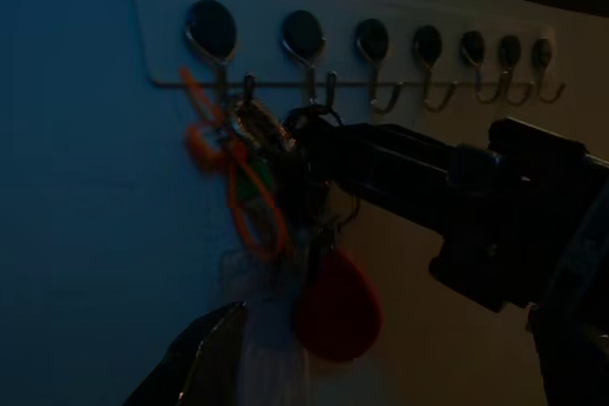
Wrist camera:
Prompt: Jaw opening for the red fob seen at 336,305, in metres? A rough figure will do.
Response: 0.04

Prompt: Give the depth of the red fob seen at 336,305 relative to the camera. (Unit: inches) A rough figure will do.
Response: 8

